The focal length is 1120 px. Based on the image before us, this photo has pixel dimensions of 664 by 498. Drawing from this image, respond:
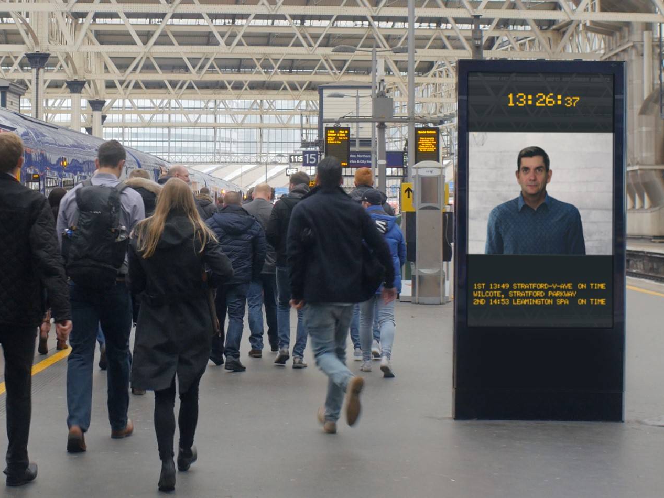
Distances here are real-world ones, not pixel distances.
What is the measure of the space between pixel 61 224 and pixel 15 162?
0.99 meters

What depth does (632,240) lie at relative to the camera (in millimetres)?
44242

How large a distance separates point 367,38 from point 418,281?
104 ft

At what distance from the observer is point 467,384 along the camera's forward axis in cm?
751

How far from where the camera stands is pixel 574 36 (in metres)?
42.7

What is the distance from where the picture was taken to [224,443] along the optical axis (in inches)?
270

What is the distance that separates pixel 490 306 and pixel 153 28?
3559cm

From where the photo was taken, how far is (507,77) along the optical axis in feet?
24.3

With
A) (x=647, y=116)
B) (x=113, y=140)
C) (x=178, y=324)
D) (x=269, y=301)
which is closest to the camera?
(x=178, y=324)

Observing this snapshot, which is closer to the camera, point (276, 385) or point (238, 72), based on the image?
point (276, 385)

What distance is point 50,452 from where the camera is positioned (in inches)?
260

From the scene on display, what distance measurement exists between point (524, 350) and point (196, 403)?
248 centimetres

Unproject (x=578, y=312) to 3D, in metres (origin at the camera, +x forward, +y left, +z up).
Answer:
(7.46, -1.65, -0.42)

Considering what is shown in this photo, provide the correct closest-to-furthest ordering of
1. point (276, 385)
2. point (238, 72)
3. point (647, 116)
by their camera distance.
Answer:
point (276, 385)
point (647, 116)
point (238, 72)

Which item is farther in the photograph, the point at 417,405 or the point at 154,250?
the point at 417,405

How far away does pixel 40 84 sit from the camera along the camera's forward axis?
31.8 meters

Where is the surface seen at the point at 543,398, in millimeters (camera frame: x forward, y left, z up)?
(7523, -1428, -1006)

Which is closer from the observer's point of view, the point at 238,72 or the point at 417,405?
the point at 417,405

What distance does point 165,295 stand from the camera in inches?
231

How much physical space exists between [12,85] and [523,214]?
3133cm

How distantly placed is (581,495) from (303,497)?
55.5 inches

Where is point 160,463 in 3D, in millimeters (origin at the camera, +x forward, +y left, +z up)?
(6302, 968, -1209)

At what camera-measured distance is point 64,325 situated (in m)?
5.68
